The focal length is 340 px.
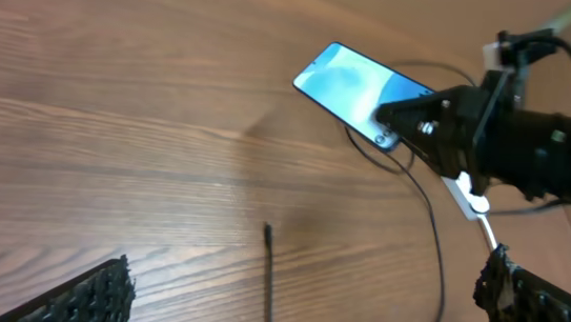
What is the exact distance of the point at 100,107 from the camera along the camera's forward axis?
41.7cm

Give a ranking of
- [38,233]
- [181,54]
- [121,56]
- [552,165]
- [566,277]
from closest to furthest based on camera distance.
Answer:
[552,165] < [38,233] < [121,56] < [181,54] < [566,277]

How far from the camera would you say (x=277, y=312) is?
411 millimetres

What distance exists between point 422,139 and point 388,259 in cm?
30.4

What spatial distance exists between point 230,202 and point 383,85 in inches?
9.30

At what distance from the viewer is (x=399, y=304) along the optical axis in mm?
495

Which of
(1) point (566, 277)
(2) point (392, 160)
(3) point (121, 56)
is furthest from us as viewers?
(1) point (566, 277)

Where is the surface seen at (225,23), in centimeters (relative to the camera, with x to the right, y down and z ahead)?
(-9.9, -22.8, 57.0)

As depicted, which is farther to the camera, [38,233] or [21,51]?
[21,51]

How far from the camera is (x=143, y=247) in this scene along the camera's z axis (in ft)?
1.232

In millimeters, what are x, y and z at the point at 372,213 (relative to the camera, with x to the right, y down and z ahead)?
(141, 84, 545)

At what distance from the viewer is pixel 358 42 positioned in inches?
28.72

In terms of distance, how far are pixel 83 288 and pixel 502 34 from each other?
33.0cm

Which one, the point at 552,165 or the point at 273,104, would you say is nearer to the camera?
the point at 552,165

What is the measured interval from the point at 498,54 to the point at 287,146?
0.310 m

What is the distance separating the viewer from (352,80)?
35.6cm

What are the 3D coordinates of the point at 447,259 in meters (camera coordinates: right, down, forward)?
(0.280, 0.170, 0.579)

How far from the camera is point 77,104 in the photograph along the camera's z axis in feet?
1.334

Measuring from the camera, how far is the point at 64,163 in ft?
1.229

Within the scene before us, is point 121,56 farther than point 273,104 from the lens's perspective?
No

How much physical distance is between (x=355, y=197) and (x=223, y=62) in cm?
29.7

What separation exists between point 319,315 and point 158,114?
33.0cm

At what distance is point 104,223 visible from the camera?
0.369m
